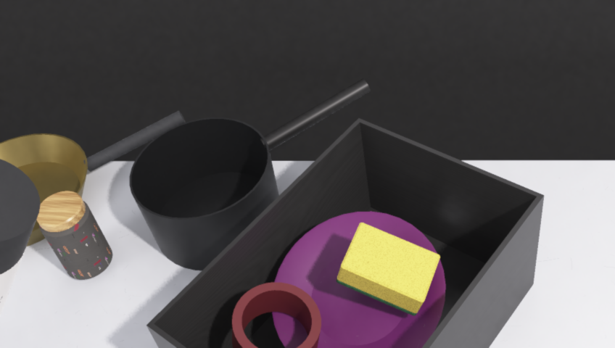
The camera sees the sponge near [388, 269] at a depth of 78.1 cm.
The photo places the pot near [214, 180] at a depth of 115.9 cm.
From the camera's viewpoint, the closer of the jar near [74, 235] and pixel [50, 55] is the jar near [74, 235].
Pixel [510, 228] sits 89.2 cm from the camera.
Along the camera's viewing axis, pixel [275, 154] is 148.8 cm out.
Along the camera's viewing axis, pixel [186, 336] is 83.5 cm out.
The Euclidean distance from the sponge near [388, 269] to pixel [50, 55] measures 89.0 cm.
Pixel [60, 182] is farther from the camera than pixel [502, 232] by 30.2 cm.
